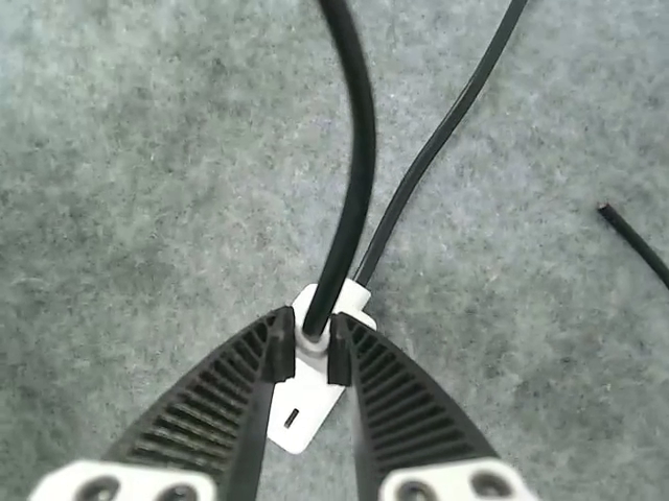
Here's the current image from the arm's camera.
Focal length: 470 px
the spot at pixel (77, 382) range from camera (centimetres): 17.4
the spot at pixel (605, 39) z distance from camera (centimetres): 17.5
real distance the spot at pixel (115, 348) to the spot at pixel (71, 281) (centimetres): 3.1
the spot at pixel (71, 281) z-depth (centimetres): 18.0
